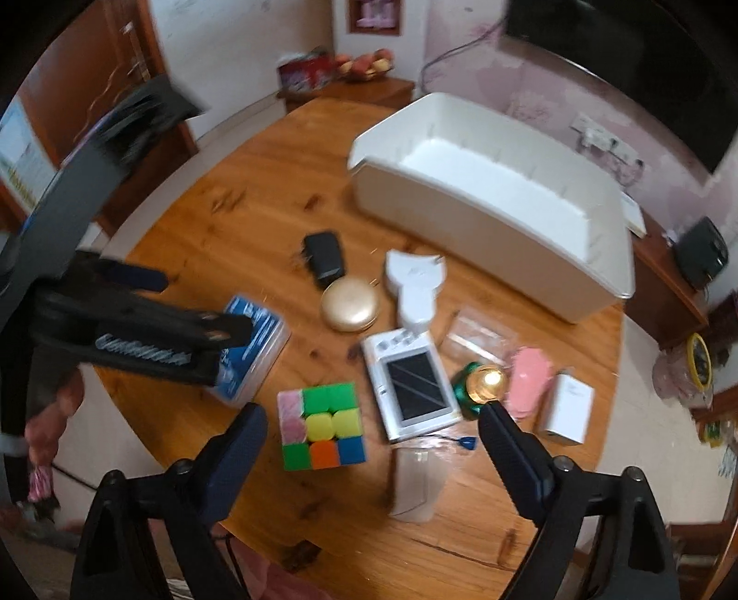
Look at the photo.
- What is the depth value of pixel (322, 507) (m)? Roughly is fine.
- It's roughly 0.18 m from the lens.
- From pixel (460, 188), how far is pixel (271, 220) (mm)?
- Looks like 241 mm.
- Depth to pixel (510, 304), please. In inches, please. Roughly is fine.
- The camera is 10 in from pixel (510, 304).
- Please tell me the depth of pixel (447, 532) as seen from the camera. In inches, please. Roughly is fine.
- It's about 6 in away.
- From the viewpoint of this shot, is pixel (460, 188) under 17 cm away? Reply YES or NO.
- NO
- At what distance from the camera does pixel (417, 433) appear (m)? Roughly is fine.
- I'd estimate 0.18 m.
